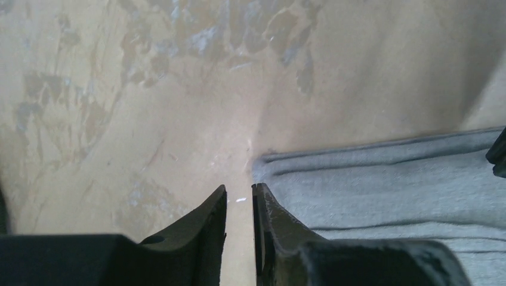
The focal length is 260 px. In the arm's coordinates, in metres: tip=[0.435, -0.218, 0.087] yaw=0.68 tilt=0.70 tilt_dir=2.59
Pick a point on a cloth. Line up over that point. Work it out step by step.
Cloth: at (415, 187)
Where the gripper would land: (269, 161)
Error right in the picture: about 0.112 m
Error up in the picture: about -0.014 m
Picture right, in the arm's axes = (cos(yaw), sin(yaw)) = (cos(0.68), sin(0.68)) = (0.778, 0.629)
Picture up, in the arm's axes = (-sin(yaw), cos(yaw)) = (-0.629, 0.778)
Move = error right * picture right + error up * picture up = 0.112 * (0.778, 0.629) + (-0.014) * (-0.629, 0.778) = (0.096, 0.060) m
Target = tip + move = (0.435, -0.218) + (0.096, 0.060) = (0.531, -0.158) m
Distance to move = sqrt(0.096^2 + 0.060^2) = 0.113 m
Lined up before moving (within 0.02 m)? 0.113 >= 0.02, so no
